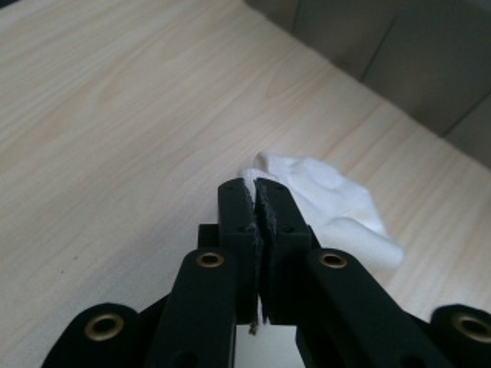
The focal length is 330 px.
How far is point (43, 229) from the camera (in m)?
0.155
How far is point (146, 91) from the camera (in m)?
0.199
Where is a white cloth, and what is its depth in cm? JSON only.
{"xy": [335, 203], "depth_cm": 15.7}
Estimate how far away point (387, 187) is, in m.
0.177
